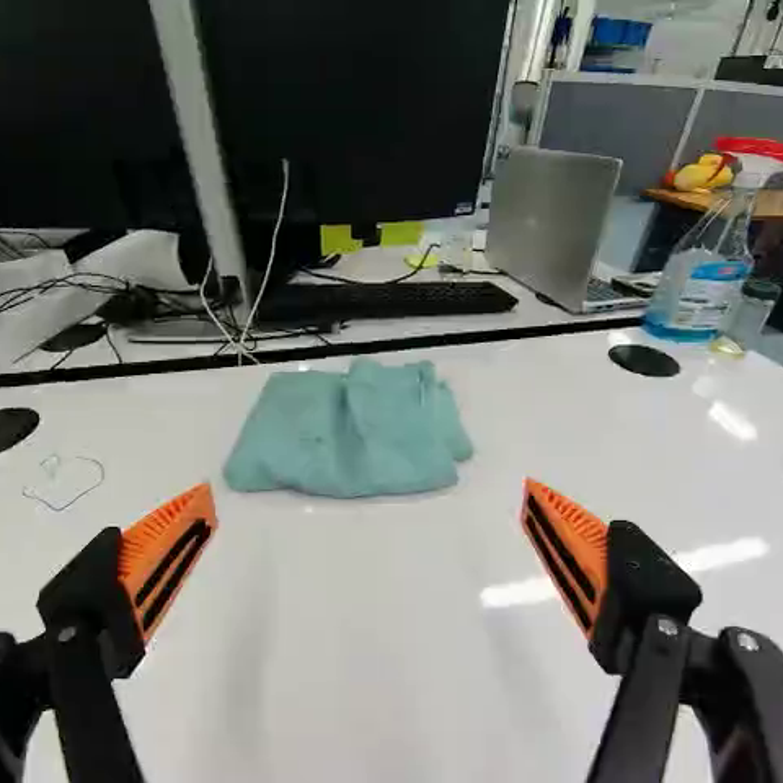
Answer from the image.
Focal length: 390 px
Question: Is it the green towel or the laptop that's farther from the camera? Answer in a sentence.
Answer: Comparing how far the green towel and the laptop are from the camera, the farther is the laptop.

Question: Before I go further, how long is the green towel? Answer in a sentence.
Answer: The estimate for the length of the green towel is 9.2 inches.

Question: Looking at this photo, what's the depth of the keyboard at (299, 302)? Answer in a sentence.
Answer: Relative to the camera, the keyboard at (299, 302) sits at a depth of 24.7 inches.

